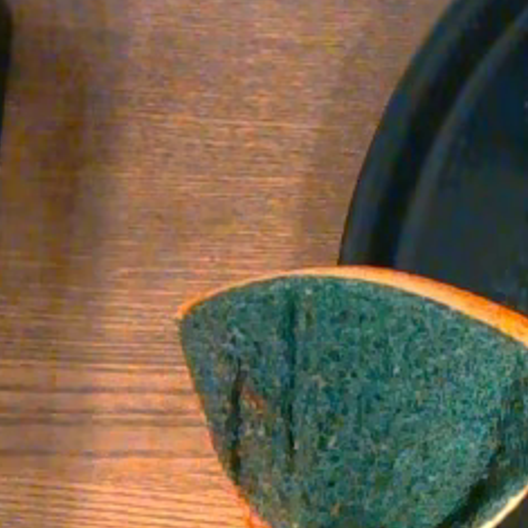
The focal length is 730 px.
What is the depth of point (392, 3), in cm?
24.3
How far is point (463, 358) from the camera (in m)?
0.092
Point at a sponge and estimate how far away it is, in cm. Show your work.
Pixel: (396, 401)
Endpoints: (179, 325), (519, 495)
Size in the image = sqrt((519 - 179)**2 + (495 - 325)**2) = 380 px
Physical size ~ 5.1 cm
Distance = focal length * physical size / size in the image = 730 * 5.1 / 380 = 9.8 cm
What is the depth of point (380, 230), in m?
0.220
